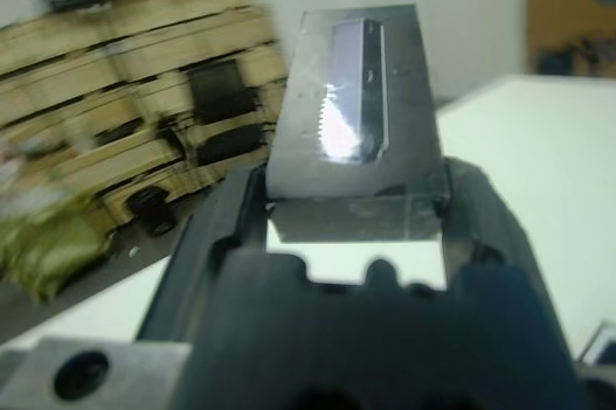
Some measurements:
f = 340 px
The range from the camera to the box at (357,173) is 10.0 cm.
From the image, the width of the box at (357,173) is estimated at 5.2 cm.
